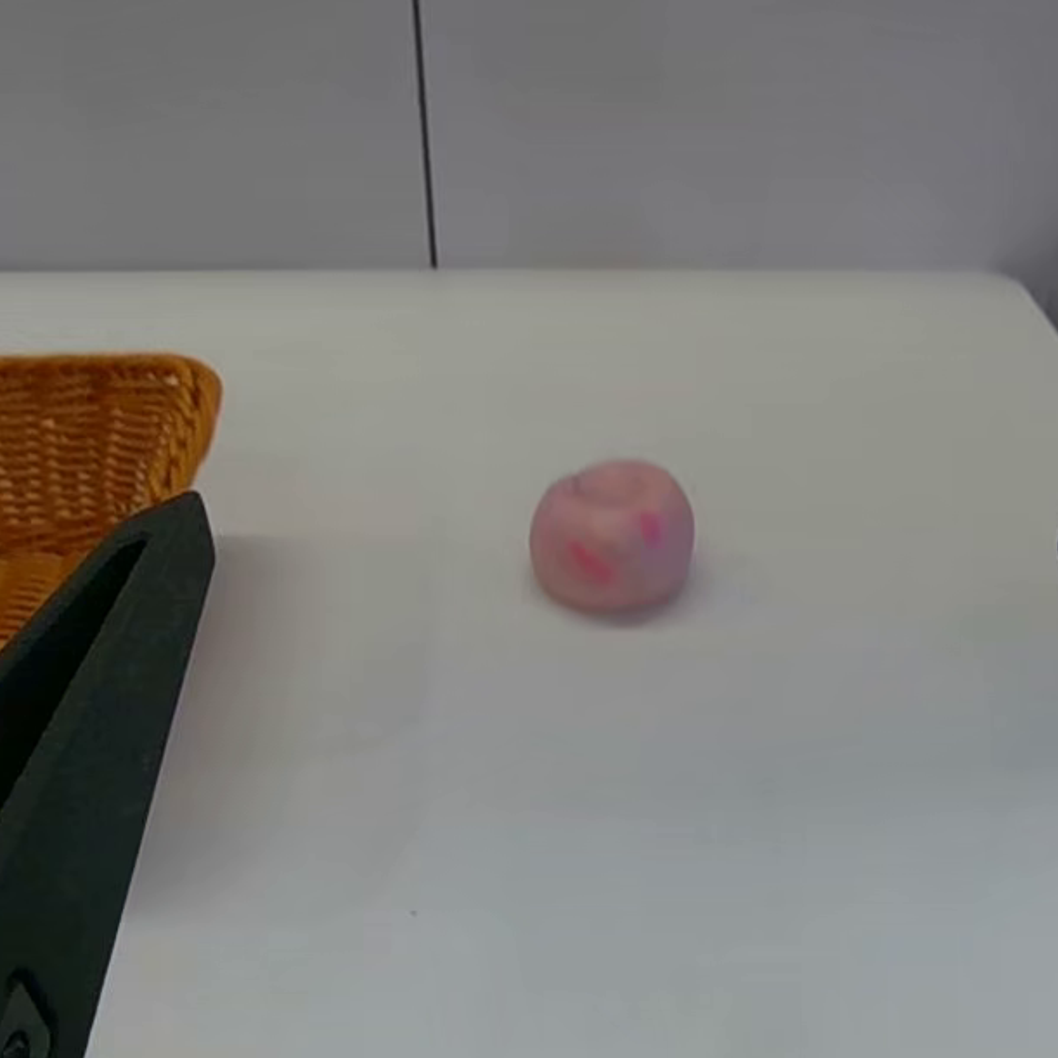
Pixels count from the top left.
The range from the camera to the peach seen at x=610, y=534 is 16.0 in.
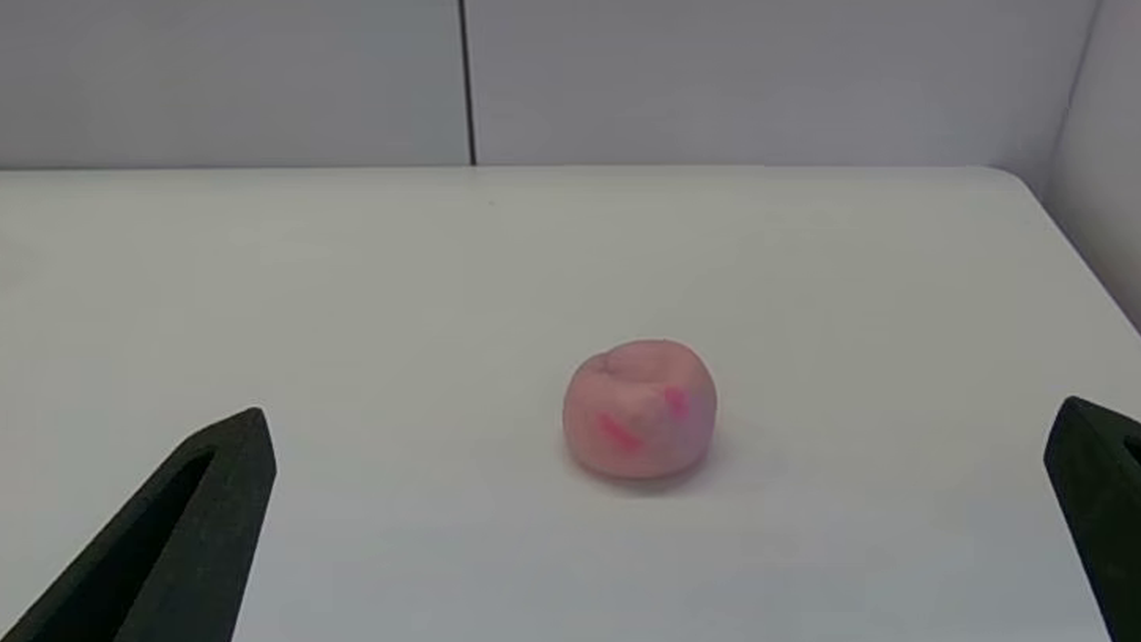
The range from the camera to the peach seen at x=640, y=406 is 15.4 in.
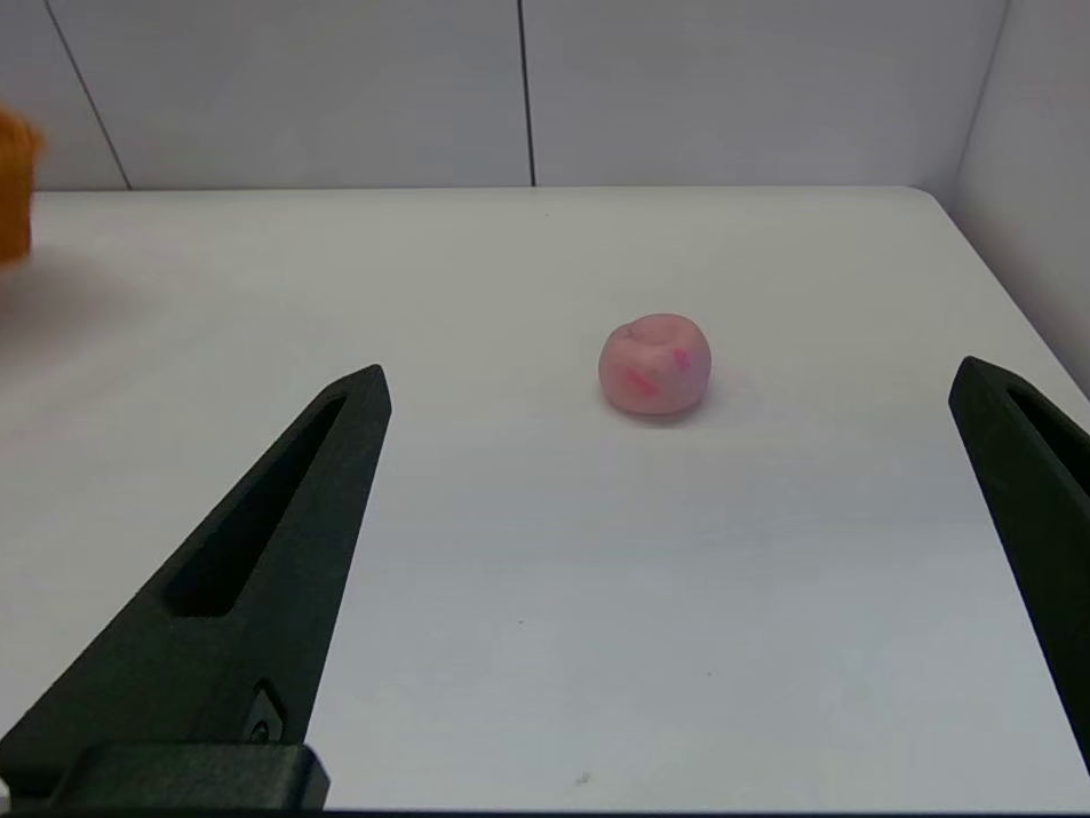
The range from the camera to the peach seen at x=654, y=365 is 15.4 in.
